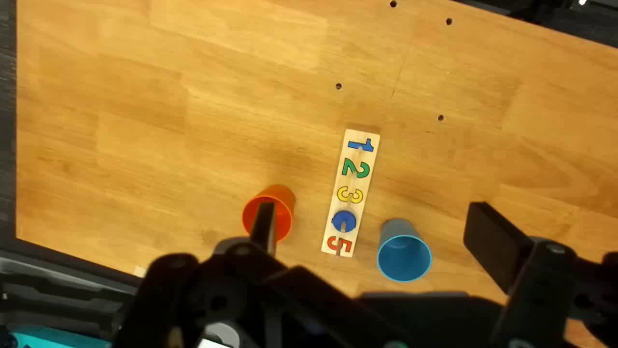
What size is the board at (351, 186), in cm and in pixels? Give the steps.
True size ≈ 21.3 cm
Edge pixels: (337, 254), (363, 131)
Size in the image = √((363 − 337)² + (254 − 131)²) = 126 px
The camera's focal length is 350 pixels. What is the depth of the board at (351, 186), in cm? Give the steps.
Depth = focal length × true size ÷ size in the image = 350 × 21.3 ÷ 126 = 59.2 cm
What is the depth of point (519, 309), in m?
0.08
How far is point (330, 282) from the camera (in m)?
0.63
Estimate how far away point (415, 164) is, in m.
0.55
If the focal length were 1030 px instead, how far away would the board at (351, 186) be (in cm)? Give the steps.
Depth = focal length × true size ÷ size in the image = 1030 × 21.3 ÷ 126 = 174.1 cm
